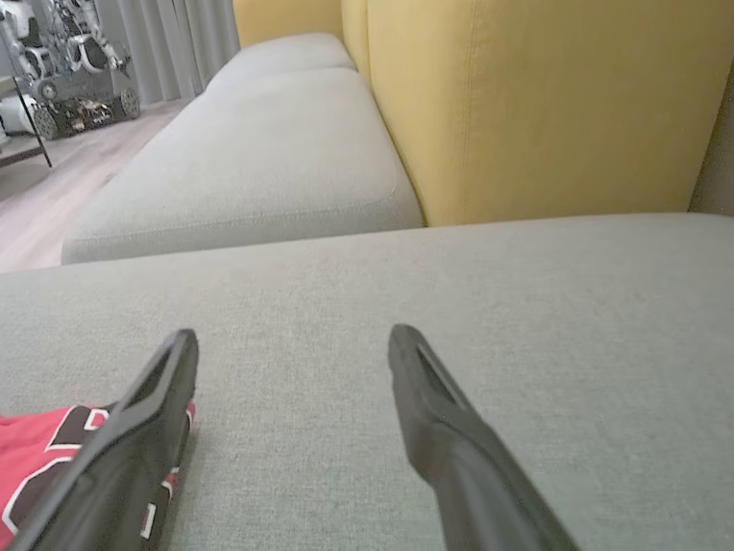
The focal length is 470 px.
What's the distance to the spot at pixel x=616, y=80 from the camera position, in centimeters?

The camera sees the spot at pixel x=616, y=80 at a depth of 55.7 centimeters.

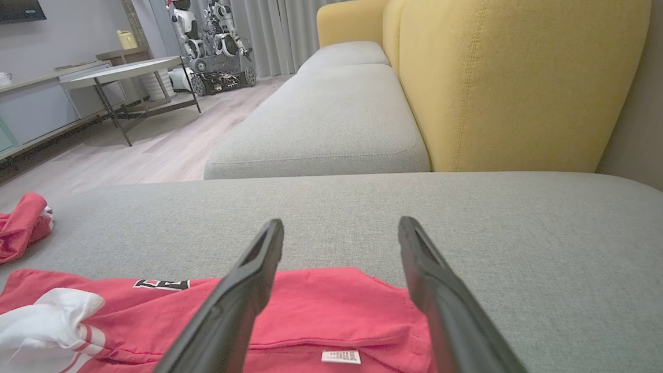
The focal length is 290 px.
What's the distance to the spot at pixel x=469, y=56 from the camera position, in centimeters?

The camera sees the spot at pixel x=469, y=56 at a depth of 49.4 centimeters.

